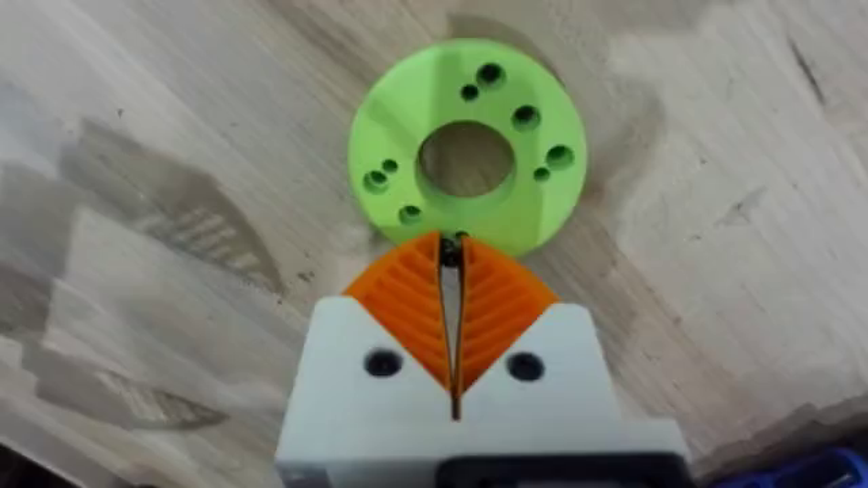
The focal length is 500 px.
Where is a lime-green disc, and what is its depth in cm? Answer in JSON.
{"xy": [468, 80], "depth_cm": 19.0}
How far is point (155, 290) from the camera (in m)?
0.24
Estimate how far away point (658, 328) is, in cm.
23.7
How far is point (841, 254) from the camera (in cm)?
21.3
